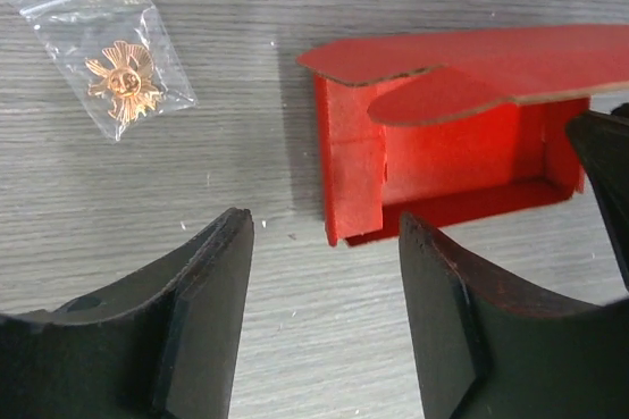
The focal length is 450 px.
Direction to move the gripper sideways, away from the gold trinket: right.
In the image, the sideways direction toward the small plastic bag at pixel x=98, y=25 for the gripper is left.
